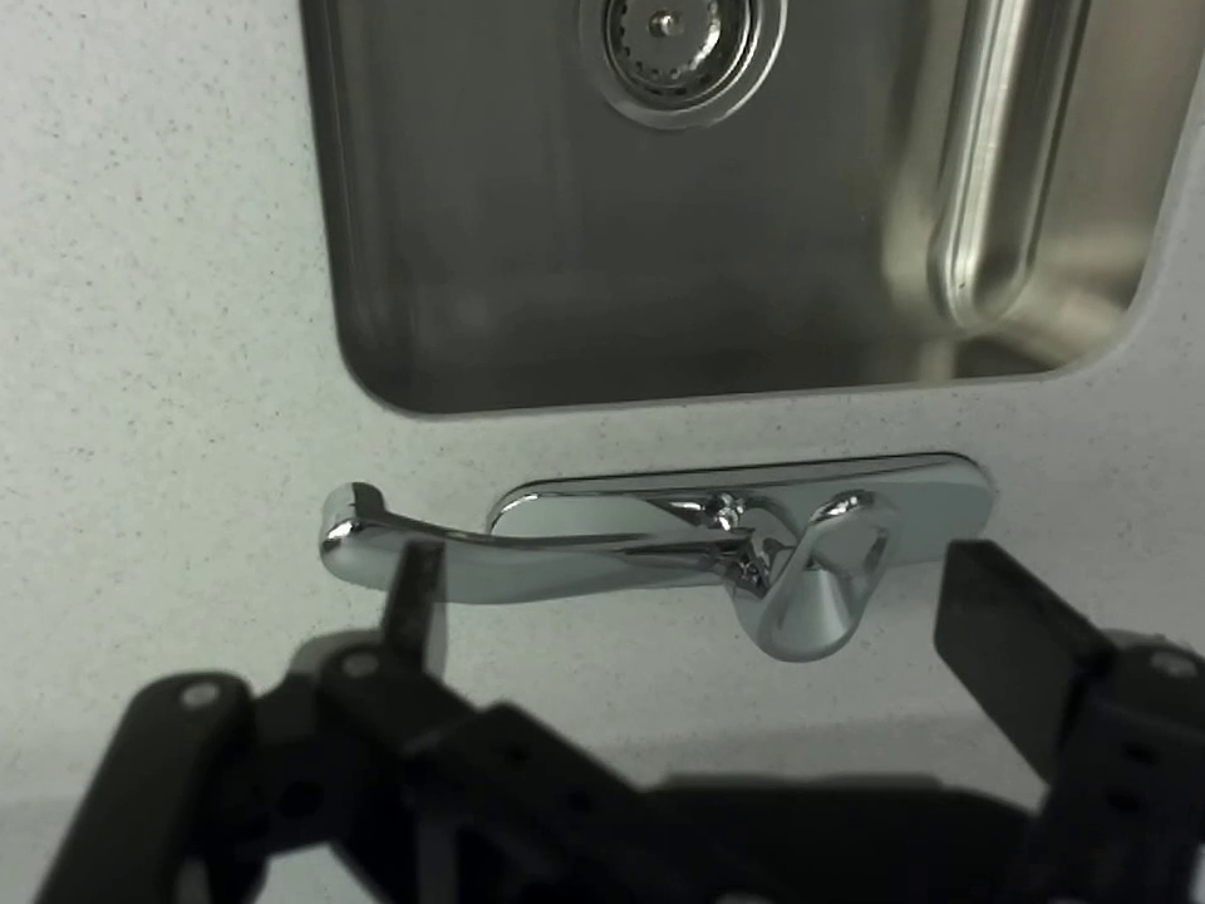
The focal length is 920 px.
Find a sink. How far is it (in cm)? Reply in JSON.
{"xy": [731, 276], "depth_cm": 55.1}
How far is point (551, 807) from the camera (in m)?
0.085
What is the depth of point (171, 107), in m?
0.357
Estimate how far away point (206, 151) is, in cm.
36.5
